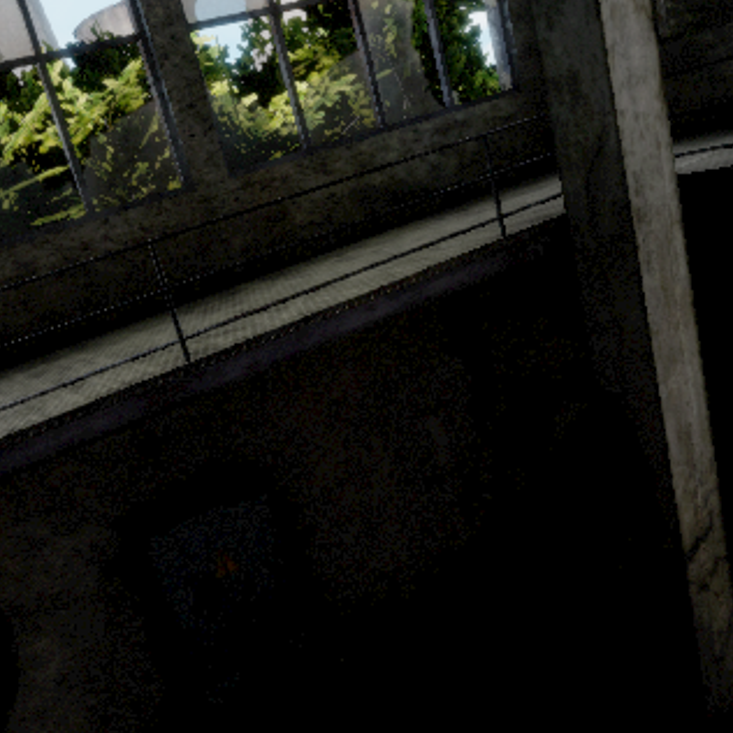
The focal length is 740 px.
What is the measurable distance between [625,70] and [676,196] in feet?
2.92

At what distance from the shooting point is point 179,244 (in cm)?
639

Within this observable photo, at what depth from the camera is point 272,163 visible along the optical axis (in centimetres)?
698

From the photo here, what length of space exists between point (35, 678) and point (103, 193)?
23.5 ft

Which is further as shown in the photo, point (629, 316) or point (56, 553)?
point (56, 553)

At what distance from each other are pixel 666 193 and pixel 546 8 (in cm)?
139

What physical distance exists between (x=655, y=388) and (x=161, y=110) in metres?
4.43

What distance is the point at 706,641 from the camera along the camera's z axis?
5.94 metres

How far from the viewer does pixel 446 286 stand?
16.6 feet

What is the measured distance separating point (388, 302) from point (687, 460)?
245 cm

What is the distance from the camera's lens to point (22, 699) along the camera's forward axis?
18.8 ft

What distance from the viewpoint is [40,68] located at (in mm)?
5663

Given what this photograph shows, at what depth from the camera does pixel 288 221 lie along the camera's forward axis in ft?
23.1

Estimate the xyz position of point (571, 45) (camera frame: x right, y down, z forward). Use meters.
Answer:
(1.19, -1.95, 4.99)

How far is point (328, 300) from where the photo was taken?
461 cm

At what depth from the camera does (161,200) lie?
6.27 m

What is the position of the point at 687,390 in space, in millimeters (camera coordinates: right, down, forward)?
(2099, 183, 5565)

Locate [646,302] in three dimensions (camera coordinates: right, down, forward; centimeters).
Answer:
(172, -39, 523)

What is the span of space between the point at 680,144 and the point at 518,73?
6.27 ft
